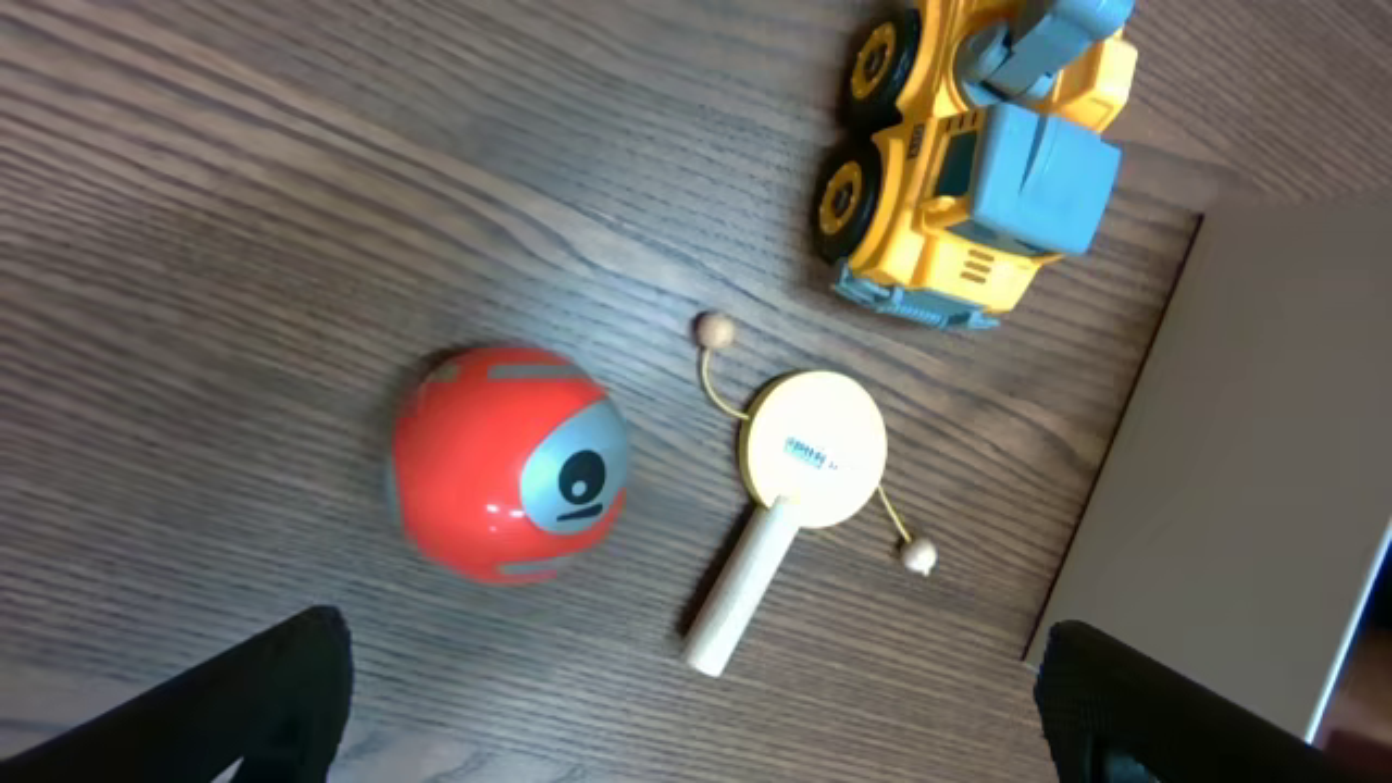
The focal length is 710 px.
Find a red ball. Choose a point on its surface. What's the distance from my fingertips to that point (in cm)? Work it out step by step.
Where the fingertips would meet: at (693, 643), depth ≈ 9.5 cm
Red ball: at (510, 444), depth ≈ 15.3 cm
Ahead = object depth - fingertip depth = 15.3 - 9.5 = 5.8 cm
Right of the fingertips ≈ -4.0 cm
Down from the fingertips ≈ -2.3 cm
Distance = sqrt(ahead^2 + right^2 + down^2) = sqrt(5.8^2 + (-4.0)^2 + (-2.3)^2) = 7.4 cm
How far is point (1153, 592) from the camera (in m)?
0.24
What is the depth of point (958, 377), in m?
0.25
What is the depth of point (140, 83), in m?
0.17
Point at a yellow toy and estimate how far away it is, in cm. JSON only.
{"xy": [964, 188], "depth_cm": 17.6}
